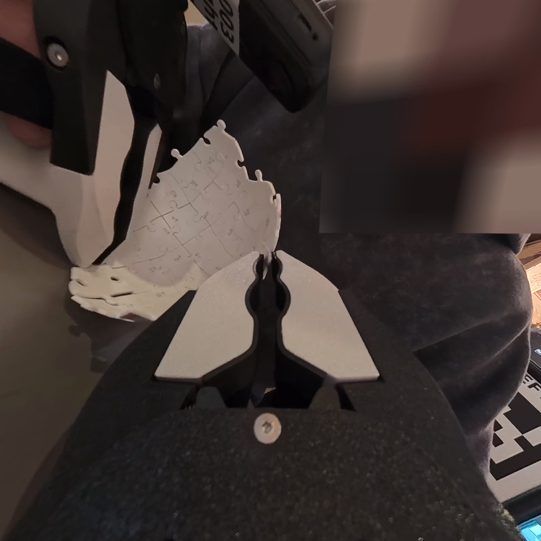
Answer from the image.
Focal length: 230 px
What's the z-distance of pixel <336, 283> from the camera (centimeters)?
Approx. 24.8 centimeters.
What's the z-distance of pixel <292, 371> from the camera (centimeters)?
Approx. 7.0 centimeters.
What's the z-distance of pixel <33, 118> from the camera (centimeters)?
Approx. 8.4 centimeters.
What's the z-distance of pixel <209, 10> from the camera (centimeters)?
Approx. 11.6 centimeters.
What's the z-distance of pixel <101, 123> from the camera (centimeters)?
Approx. 9.1 centimeters.
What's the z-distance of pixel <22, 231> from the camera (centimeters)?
Approx. 10.7 centimeters.
